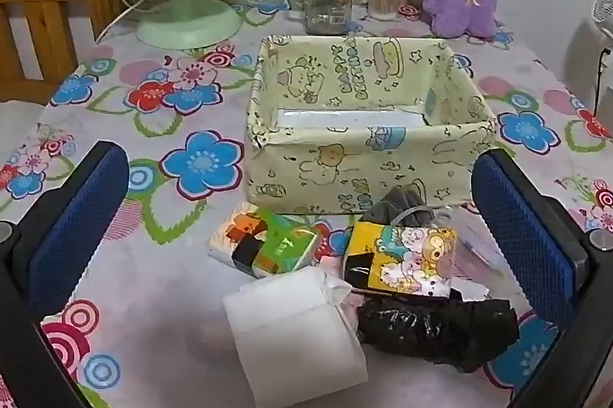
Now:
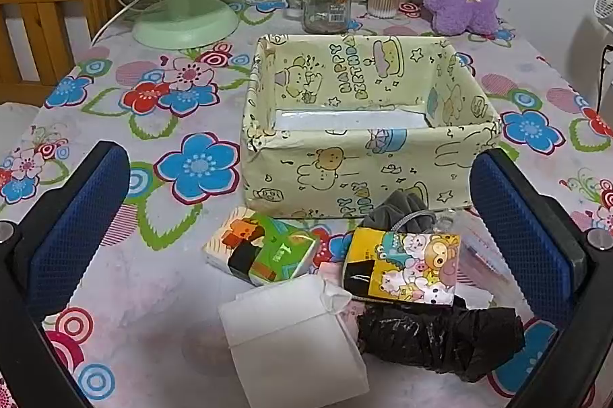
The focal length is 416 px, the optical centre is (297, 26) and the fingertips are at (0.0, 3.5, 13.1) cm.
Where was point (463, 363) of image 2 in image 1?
[458, 353]
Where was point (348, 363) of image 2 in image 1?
[348, 353]
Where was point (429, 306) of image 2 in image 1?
[426, 298]
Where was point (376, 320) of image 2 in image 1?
[374, 311]
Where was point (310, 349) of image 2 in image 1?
[311, 339]
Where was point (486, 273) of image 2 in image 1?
[481, 267]
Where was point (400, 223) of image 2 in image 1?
[398, 217]
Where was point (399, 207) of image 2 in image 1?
[398, 202]
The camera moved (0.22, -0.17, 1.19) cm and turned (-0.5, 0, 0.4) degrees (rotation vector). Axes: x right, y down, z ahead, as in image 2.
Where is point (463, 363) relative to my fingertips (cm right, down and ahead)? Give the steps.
Same point in image 1: (458, 353)
Lens distortion: too large to triangulate
Depth ≈ 17.1 cm
Right of the camera ≈ 9.8 cm
Down from the camera ≈ 20.0 cm
From the fingertips = (right, down, depth) − fingertips = (9.8, 20.0, 17.1) − (0.0, 3.5, 13.1) = (9.8, 16.5, 4.0) cm
Between the fingers? no
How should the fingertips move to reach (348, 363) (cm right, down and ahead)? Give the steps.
Same point in image 1: (348, 353)
Lens distortion: too large to triangulate
Depth ≈ 18.1 cm
Right of the camera ≈ 2.9 cm
Down from the camera ≈ 19.5 cm
From the fingertips = (right, down, depth) − fingertips = (2.9, 19.5, 18.1) − (0.0, 3.5, 13.1) = (2.9, 16.0, 5.0) cm
Between the fingers? no
